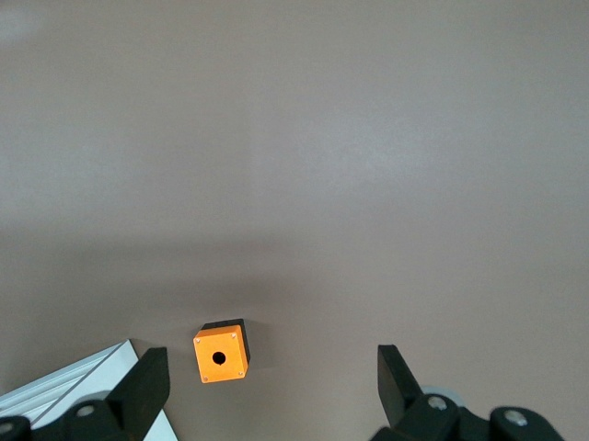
Operator: How far away does the orange box at pixel (220, 354) sit from the point where this was shot? Use mm.
Robot: 587 millimetres.
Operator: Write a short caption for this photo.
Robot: Orange cube between gripper fingers
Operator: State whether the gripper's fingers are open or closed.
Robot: The gripper's fingers are open.
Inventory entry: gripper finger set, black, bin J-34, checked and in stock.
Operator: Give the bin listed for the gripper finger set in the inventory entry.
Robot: Bin J-34
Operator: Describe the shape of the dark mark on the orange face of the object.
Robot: It is a round dot.
Operator: How far away does the point at (209, 141) sit from the point where this was shot? Use mm.
Robot: 600 millimetres.
